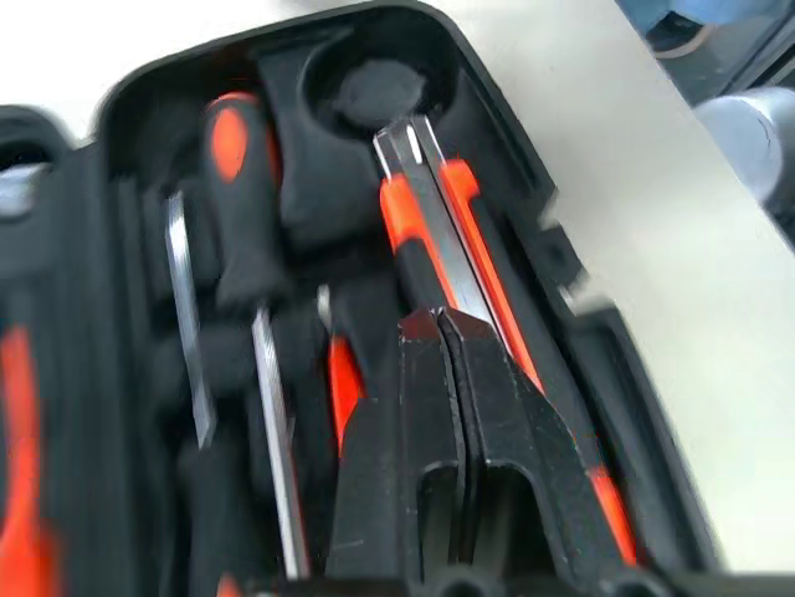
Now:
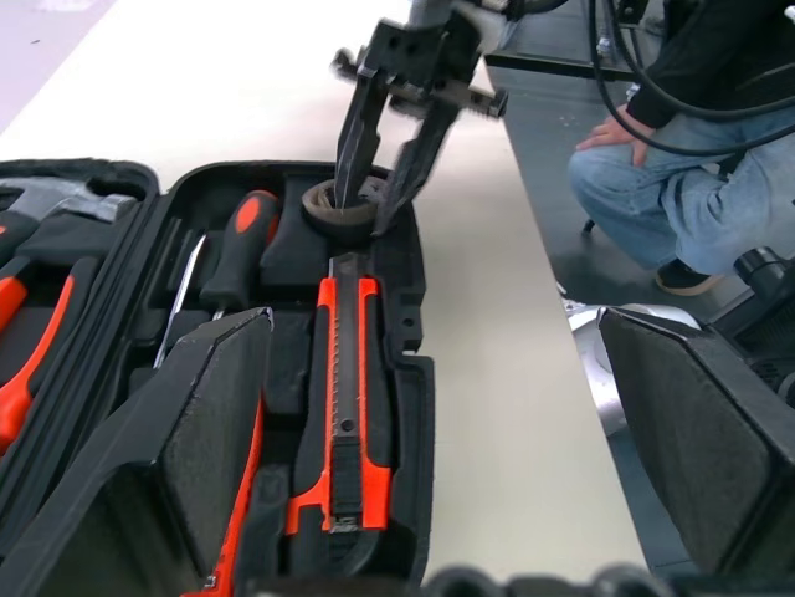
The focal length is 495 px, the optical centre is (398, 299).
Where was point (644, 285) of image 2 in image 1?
hidden
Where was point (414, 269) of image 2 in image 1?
[519, 157]
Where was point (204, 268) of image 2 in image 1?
[198, 248]
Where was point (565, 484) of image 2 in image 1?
out of view
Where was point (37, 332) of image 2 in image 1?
[6, 432]
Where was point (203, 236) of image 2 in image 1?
[176, 198]
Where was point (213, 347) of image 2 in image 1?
on the gripper
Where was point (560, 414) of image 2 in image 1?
[777, 310]
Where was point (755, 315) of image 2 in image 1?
out of view
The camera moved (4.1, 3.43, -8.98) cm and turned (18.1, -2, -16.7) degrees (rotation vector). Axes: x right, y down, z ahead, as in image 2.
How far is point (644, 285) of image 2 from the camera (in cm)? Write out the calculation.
Same point in image 1: hidden, so can't triangulate
Depth ≈ 123.2 cm
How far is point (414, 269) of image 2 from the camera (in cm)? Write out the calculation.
Same point in image 1: (519, 157)
Lens distortion: small
Corrected for the turn = (519, 157) rotated by (-18.1, 2, 16.7) degrees = (546, 356)
Disparity in x = 546 - 414 = 132 px
Pixels from centre = 546 - 398 = 148 px
Depth = (focal length * move right - pixels from centre * move ahead) / disparity = (495 * 4.1 - 148 * (-8.98)) / 132 = (2029.5 - (-1329.04)) / 132 = 3358.54 / 132 = 25.4 cm
